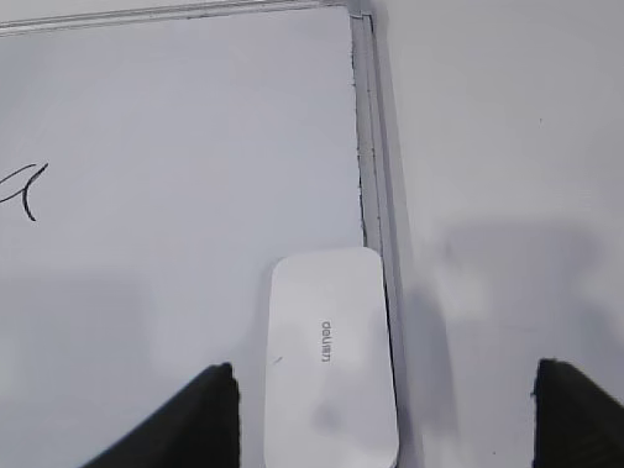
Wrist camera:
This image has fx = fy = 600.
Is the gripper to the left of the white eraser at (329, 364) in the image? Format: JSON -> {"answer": false}
